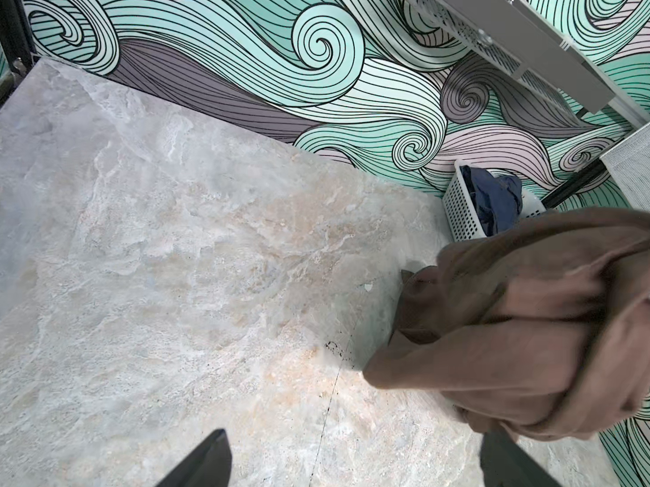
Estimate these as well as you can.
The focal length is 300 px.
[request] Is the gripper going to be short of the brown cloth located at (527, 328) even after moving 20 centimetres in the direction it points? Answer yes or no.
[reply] no
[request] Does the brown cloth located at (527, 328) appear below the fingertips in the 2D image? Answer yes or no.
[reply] no
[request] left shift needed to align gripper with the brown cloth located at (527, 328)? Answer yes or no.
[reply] no
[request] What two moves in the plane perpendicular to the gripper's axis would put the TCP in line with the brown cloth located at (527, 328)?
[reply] 14.2 centimetres to the right; 6.2 centimetres down
